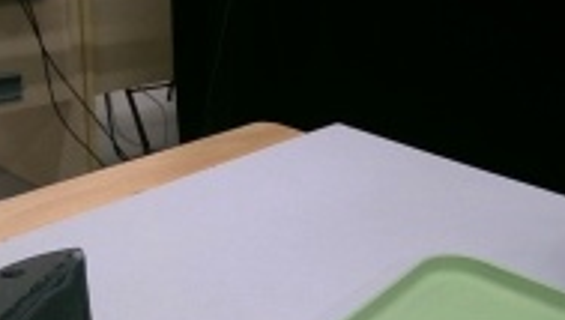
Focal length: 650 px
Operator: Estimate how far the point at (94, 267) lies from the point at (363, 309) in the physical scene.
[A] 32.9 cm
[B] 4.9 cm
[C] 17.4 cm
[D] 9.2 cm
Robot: C
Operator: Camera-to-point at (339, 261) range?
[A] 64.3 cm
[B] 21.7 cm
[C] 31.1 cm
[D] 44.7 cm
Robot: D
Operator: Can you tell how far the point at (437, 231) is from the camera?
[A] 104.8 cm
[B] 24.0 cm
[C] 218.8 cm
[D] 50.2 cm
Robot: D
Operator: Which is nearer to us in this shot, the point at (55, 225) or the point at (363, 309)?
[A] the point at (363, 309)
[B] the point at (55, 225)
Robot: A
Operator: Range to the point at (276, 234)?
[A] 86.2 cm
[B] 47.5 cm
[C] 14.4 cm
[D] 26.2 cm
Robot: B
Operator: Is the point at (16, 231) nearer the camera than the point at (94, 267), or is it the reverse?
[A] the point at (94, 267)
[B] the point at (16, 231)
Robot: A
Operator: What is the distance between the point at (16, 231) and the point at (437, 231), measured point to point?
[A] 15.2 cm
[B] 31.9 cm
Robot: B
